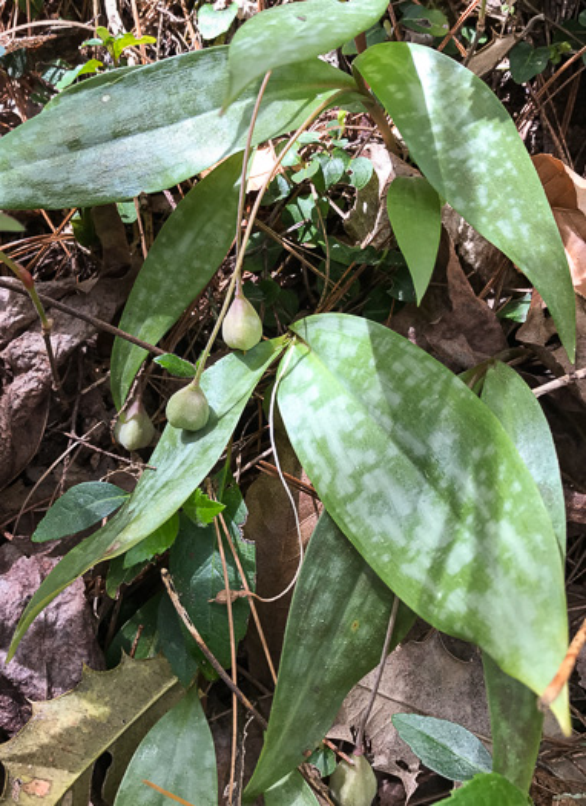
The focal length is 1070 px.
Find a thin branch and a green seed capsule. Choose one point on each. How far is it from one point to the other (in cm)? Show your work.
Thin branch: at (206, 650), depth ≈ 28.4 cm
Green seed capsule: at (241, 326), depth ≈ 27.2 cm
Difference in the image plane ≈ 8.6 cm
Depth difference = 28.4 − 27.2 = 1.2 cm
Distance = √(difference in the image plane² + depth difference²) = √(8.6² + 1.2²) = 8.7 cm
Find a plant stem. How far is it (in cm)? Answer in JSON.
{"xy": [250, 227], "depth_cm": 27.0}
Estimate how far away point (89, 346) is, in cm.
33.7
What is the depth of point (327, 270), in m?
0.321
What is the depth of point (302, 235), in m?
0.330
